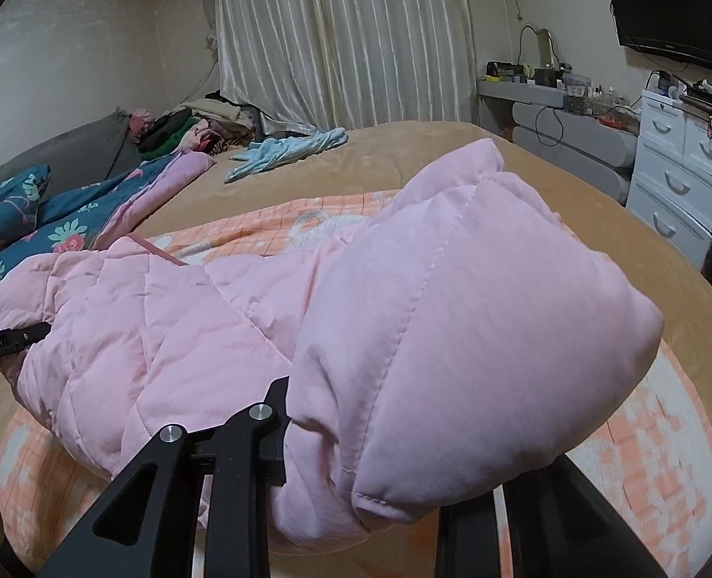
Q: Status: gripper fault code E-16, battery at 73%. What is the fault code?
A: The gripper fault code is E-16.
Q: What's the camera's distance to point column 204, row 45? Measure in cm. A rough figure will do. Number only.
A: 181
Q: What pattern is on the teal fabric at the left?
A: The teal fabric has a floral pattern.
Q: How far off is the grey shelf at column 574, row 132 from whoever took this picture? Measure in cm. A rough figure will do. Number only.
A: 111
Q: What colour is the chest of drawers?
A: The chest of drawers is white.
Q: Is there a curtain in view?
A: Yes, a curtain hangs at the back of the room.
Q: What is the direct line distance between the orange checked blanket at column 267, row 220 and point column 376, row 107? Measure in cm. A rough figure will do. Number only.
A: 225
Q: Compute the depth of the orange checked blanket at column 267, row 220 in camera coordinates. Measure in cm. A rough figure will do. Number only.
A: 58
